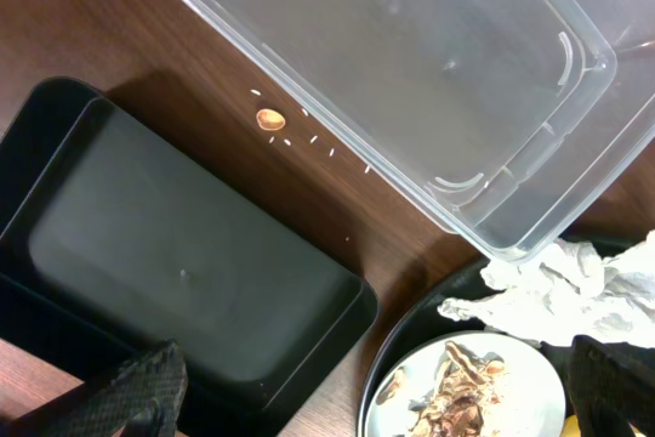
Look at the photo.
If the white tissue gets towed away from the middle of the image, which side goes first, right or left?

Right

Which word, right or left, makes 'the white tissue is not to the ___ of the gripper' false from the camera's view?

Right

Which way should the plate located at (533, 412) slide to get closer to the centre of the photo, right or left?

Left

